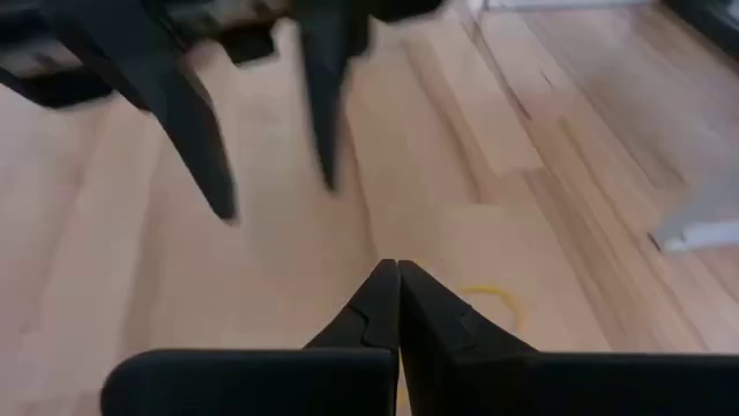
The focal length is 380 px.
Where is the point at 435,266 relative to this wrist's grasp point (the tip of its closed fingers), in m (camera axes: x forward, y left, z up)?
(0.111, -0.030, -0.014)

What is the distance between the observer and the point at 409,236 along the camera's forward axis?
0.232 metres

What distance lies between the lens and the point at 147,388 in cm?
3.4

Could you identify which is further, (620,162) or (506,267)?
(620,162)

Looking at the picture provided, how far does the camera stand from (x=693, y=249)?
23.3cm

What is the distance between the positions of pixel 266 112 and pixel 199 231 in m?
0.114

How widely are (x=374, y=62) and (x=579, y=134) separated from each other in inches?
7.20

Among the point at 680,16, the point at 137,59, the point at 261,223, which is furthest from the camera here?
the point at 680,16

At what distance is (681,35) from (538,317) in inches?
15.23

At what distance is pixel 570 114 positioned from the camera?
1.005ft

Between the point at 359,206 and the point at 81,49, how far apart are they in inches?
6.31

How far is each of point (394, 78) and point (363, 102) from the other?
0.143ft

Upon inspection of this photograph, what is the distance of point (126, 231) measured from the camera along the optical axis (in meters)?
0.228

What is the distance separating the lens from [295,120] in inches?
11.45

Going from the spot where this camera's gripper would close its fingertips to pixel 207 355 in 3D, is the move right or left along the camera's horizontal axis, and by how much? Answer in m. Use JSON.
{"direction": "left", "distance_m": 0.026}

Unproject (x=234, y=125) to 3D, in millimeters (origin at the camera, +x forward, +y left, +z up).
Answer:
(286, 100, 65)

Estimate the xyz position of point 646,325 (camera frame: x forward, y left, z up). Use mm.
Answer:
(203, -154, -63)

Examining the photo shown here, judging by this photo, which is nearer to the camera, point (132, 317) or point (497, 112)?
point (132, 317)

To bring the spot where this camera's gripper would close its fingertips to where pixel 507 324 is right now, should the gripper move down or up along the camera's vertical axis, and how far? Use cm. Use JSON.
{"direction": "down", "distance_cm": 4.3}

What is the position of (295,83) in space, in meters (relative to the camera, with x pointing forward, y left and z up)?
(0.318, 0.061, 0.108)

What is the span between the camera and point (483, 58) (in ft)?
1.148

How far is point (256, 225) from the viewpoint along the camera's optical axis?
23.3 centimetres

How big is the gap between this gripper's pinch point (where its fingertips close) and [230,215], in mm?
58

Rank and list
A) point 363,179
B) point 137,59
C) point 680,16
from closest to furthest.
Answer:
point 137,59, point 363,179, point 680,16

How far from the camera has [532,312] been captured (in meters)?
0.205

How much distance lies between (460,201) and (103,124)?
271 mm
